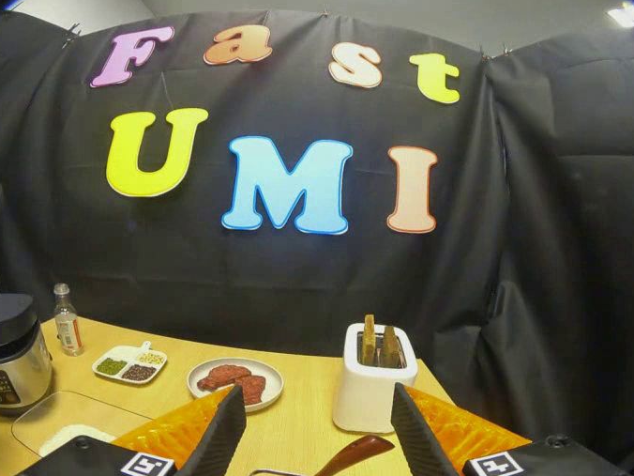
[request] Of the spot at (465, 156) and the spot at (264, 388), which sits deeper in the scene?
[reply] The spot at (465, 156) is deeper.
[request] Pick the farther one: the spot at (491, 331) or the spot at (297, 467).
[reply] The spot at (491, 331) is deeper.
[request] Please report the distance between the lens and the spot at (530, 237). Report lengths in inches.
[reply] I'd say 30.3 inches.
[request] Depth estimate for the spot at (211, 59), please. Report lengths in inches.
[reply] The camera is 33.6 inches from the spot at (211, 59).
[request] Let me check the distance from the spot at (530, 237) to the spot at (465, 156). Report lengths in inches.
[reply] That's roughly 15.9 inches.
